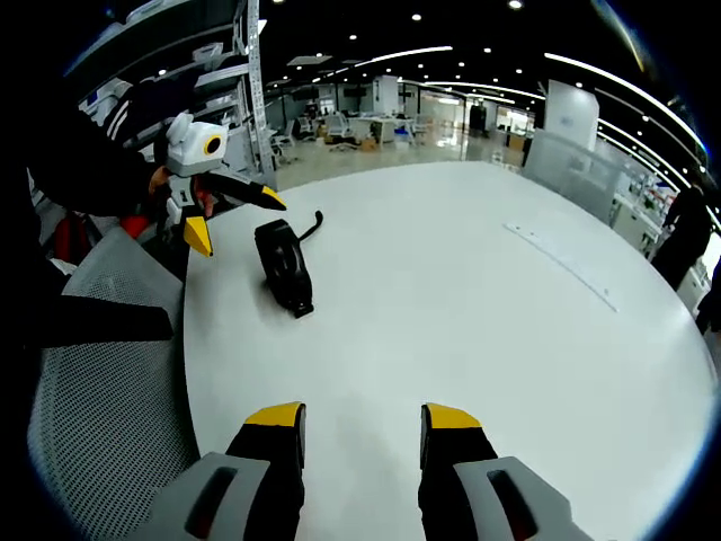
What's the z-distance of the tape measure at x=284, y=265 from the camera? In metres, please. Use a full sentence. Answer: The camera sees the tape measure at x=284, y=265 at a depth of 0.255 m.
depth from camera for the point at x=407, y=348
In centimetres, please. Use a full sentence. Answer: The point at x=407, y=348 appears at a camera distance of 21.7 cm.
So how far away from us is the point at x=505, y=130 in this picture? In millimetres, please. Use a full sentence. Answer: The point at x=505, y=130 has a depth from the camera of 3982 mm.
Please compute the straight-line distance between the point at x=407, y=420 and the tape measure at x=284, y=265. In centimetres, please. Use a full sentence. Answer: The distance from the point at x=407, y=420 to the tape measure at x=284, y=265 is 20.0 cm.
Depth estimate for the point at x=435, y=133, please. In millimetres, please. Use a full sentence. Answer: Looking through the camera, the point at x=435, y=133 is about 4178 mm away.
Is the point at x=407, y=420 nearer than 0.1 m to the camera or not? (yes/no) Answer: no
